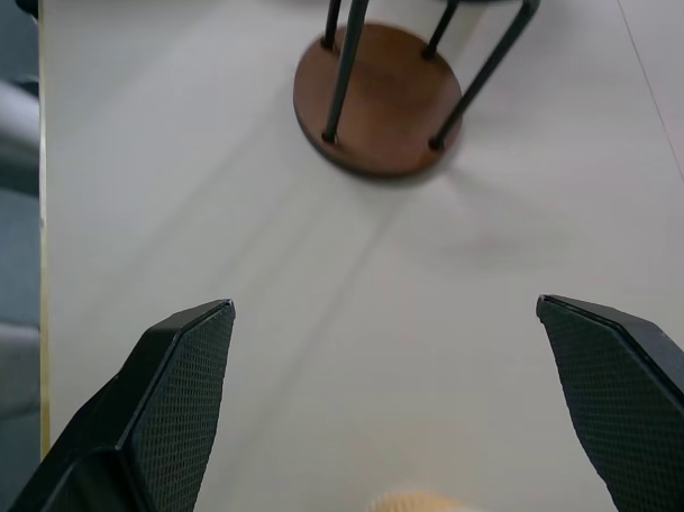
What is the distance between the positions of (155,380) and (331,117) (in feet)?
0.601

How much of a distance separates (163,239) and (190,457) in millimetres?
173

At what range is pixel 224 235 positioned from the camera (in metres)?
0.234

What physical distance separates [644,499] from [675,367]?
2.1 cm

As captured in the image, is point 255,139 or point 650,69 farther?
point 650,69

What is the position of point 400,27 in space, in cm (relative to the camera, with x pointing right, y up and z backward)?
(3.7, 14.4, -27.7)

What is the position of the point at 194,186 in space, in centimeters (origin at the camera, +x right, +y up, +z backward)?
(-7.9, 3.7, -23.6)

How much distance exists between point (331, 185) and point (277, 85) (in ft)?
0.229

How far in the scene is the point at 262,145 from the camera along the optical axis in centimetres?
24.9

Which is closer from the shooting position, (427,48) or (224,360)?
(224,360)

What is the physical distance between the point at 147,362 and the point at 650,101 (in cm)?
38.3

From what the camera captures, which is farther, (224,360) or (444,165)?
(444,165)

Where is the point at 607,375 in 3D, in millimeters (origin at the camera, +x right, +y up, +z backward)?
(47, -21, -77)

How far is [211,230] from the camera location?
0.233m

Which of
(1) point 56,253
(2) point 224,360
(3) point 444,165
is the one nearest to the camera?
(2) point 224,360

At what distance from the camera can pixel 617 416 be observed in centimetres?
7.4

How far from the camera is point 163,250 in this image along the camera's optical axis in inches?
8.93

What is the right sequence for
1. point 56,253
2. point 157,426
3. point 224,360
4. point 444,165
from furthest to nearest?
point 444,165
point 56,253
point 224,360
point 157,426

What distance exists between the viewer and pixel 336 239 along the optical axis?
243 millimetres

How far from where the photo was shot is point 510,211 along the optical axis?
272mm

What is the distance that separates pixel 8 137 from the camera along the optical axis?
1.239 ft

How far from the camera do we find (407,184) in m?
0.261

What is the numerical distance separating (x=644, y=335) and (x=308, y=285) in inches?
6.97
